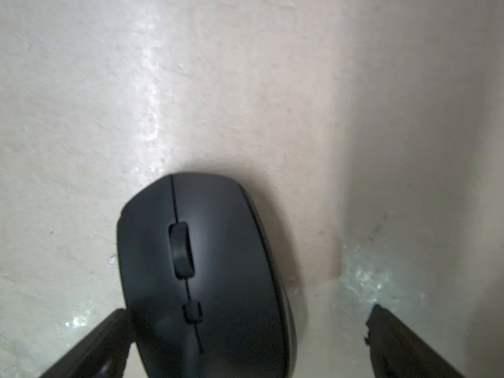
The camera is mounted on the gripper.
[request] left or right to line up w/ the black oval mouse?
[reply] left
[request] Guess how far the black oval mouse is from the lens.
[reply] 86 millimeters
